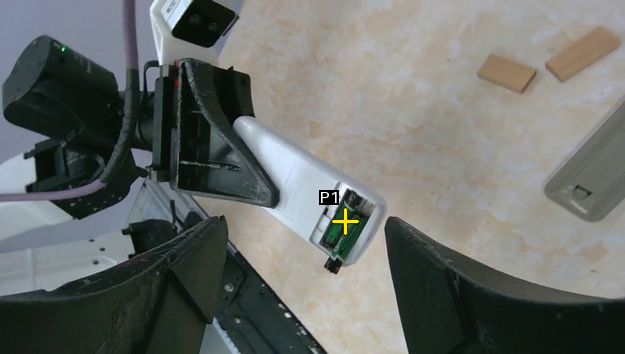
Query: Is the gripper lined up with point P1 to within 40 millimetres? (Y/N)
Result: N.
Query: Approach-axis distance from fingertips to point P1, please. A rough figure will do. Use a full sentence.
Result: Point P1 lies ahead of the gripper tips, along the gripper axis, by 32 millimetres.
